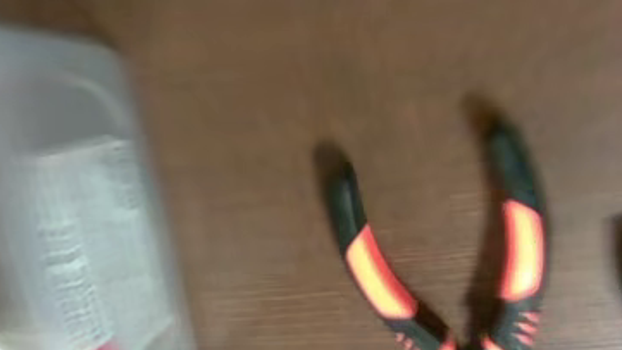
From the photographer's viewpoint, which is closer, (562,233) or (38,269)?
(562,233)

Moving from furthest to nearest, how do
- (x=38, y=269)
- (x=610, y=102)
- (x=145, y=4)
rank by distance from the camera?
(x=38, y=269)
(x=145, y=4)
(x=610, y=102)

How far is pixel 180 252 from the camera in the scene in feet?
0.836

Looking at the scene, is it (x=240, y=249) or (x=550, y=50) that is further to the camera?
(x=240, y=249)

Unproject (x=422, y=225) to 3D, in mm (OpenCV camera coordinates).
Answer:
(44, 20, 225)

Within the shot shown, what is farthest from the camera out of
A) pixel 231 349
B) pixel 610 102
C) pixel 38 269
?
pixel 38 269

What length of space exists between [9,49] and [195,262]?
134 millimetres

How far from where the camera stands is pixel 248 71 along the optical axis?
23.0 cm

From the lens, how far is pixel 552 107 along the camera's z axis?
0.205 metres

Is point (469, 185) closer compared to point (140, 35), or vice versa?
point (469, 185)

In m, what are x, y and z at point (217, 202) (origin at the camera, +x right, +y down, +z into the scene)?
(-0.041, 0.012, 0.245)

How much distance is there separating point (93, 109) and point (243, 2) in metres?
0.086

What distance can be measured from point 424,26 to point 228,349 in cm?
16.5

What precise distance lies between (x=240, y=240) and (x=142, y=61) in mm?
89

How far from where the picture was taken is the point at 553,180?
21.0cm

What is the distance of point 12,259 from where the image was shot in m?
0.281

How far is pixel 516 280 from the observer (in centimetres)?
20.3

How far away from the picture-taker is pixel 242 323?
0.254 metres

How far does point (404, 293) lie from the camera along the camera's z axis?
22.2 centimetres

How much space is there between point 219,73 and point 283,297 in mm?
101

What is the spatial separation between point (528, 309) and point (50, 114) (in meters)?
0.222

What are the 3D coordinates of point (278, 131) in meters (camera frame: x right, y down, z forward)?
(-0.014, -0.018, 0.232)

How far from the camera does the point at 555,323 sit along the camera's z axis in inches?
8.63
